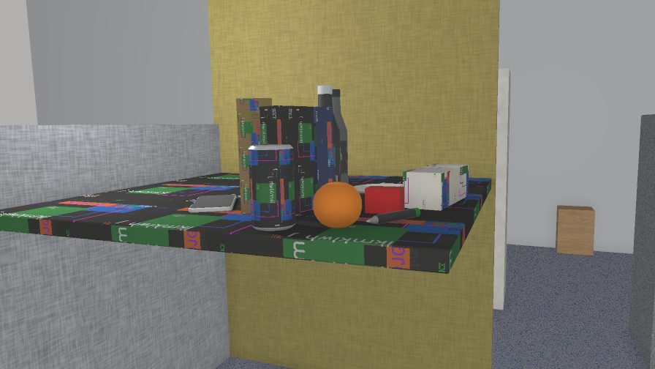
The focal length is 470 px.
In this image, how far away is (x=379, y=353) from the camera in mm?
1470

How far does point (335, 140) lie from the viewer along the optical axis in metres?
0.971

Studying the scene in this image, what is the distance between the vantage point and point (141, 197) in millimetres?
1059

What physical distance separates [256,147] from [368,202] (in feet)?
0.749

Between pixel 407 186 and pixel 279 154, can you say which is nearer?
pixel 279 154

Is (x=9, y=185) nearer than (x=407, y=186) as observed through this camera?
No

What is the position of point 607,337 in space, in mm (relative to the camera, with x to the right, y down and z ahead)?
(1050, 572, 1777)

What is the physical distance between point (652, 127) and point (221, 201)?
4.757 feet

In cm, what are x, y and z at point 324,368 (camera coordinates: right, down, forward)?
(-1.1, 60.2, 155.1)

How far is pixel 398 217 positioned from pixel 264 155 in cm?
22.7

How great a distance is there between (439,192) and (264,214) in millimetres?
313

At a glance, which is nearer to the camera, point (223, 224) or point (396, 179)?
point (223, 224)

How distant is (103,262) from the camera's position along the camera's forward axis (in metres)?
1.167

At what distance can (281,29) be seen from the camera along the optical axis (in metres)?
1.464

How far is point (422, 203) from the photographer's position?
82.9 cm

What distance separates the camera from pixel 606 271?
254.2 cm

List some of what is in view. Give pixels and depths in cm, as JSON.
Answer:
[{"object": "box", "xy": [435, 186], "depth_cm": 81.3}, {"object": "phone", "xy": [213, 203], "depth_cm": 89.1}, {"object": "marker", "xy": [395, 216], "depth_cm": 72.6}, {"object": "block", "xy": [384, 199], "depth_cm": 78.9}]

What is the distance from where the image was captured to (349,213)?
66.5cm
